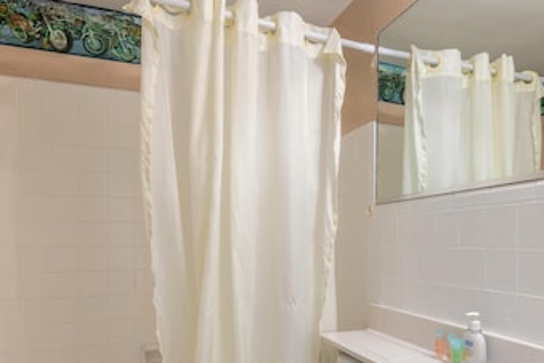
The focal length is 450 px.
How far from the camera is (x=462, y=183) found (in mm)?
1322

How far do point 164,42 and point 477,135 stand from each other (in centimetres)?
105

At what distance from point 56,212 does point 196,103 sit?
1214 mm

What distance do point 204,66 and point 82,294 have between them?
1.41 meters

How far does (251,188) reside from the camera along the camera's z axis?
1.55 m

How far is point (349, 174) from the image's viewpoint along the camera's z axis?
2025mm

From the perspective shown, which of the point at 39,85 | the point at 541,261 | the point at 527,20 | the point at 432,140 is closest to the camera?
the point at 541,261

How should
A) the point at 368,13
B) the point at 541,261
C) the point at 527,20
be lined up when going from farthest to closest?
1. the point at 368,13
2. the point at 527,20
3. the point at 541,261

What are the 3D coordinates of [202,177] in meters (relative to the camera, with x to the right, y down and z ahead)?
(-0.21, 0.00, 1.52)

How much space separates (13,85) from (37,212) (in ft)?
1.95

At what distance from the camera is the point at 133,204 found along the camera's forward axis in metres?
2.47

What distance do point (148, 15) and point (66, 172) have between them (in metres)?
1.15

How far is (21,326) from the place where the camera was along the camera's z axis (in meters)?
2.26

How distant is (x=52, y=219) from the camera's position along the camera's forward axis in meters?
2.36

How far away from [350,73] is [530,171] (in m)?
1.17

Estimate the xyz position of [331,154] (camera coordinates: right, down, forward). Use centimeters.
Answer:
(23, -9, 165)

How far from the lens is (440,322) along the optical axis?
1287 millimetres

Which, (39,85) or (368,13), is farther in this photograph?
(39,85)

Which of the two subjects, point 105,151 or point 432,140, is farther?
point 105,151

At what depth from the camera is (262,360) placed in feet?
5.02

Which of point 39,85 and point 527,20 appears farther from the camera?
point 39,85

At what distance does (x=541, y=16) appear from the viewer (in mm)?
1160

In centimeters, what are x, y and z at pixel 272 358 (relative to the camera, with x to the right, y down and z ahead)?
(0, 63, 153)
